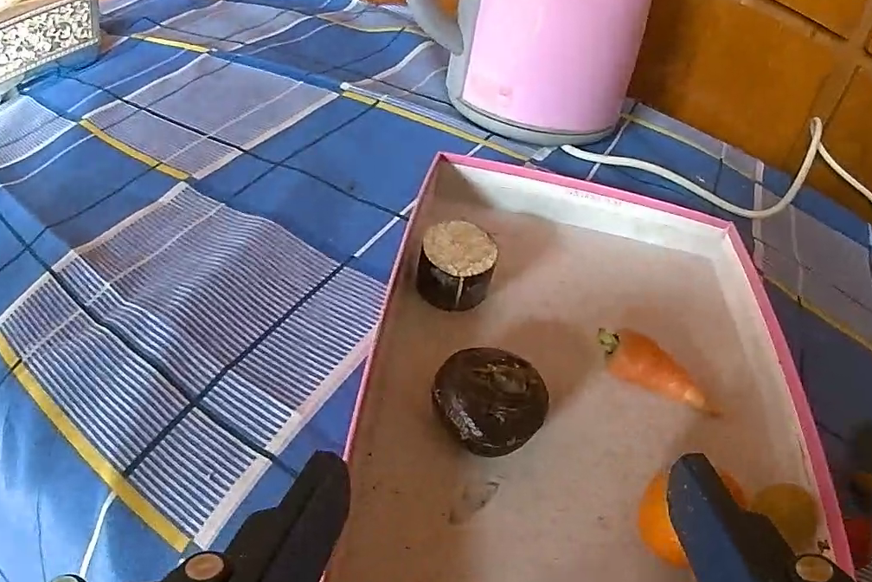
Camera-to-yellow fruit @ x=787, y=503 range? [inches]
Around 7.2 inches
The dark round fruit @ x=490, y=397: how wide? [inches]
Around 1.7 inches
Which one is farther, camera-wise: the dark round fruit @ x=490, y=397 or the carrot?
The carrot
